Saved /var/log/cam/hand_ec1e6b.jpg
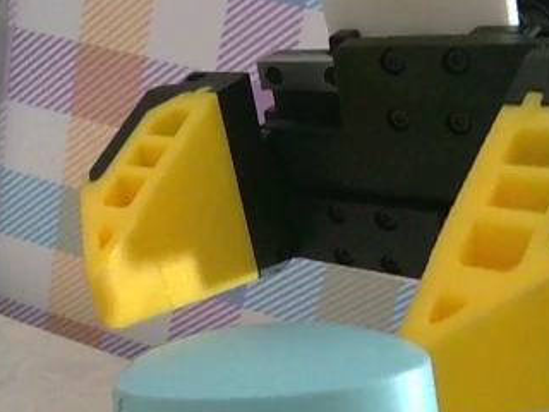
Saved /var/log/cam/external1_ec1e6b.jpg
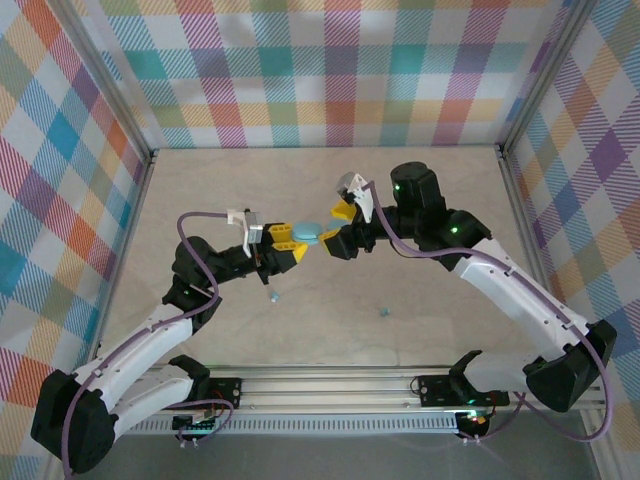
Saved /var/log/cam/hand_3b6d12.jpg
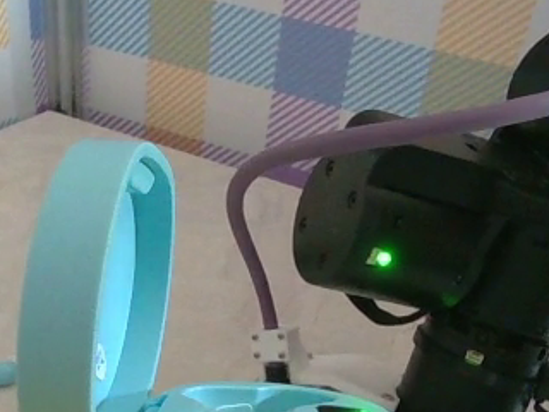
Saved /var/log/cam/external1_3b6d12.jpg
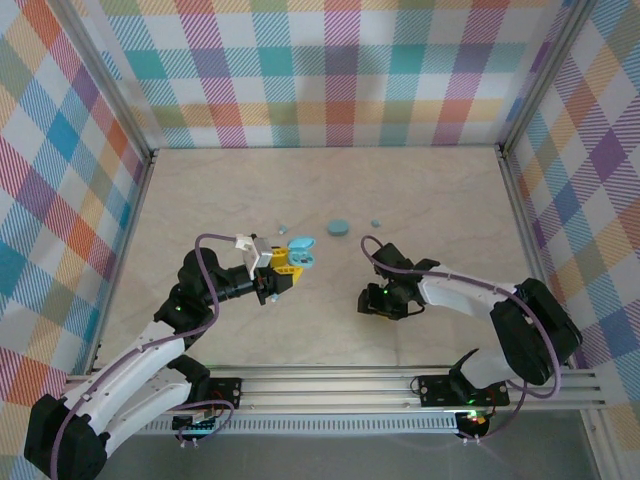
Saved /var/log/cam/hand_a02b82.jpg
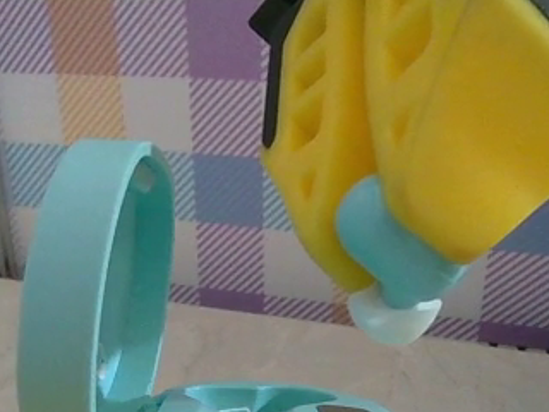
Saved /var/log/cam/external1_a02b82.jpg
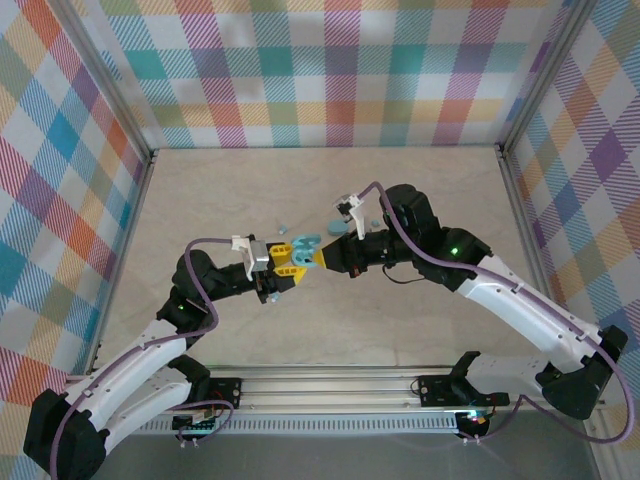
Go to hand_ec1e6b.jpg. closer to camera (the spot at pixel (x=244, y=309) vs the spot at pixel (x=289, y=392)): The spot at pixel (x=289, y=392).
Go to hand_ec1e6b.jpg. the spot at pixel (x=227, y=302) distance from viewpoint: 81.9 cm.
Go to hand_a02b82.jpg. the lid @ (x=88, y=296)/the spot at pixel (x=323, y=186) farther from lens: The spot at pixel (x=323, y=186).
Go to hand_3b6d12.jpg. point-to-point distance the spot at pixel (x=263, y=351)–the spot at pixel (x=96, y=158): 24.9 cm.
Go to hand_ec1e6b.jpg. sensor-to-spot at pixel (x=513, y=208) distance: 12.3 cm.
